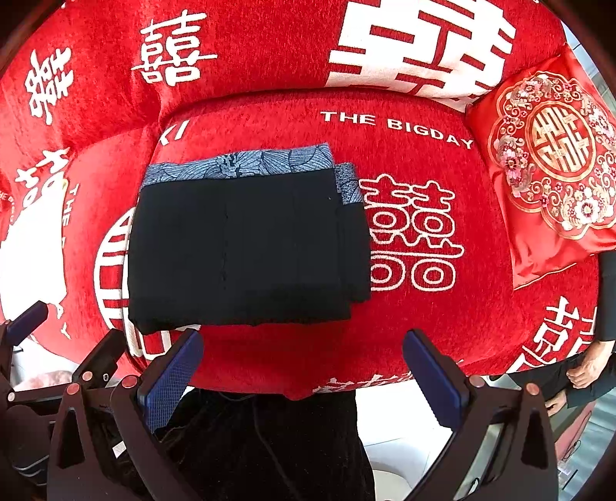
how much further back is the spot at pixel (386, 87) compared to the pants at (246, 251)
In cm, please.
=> 9.3 centimetres
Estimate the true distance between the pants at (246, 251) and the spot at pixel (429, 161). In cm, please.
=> 32.2 centimetres
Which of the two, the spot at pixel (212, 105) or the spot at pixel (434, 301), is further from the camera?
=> The spot at pixel (212, 105)
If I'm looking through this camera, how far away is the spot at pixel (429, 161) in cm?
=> 32.7 centimetres
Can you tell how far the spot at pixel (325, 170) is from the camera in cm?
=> 23.2 centimetres
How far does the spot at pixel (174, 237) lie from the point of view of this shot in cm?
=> 22.7 centimetres
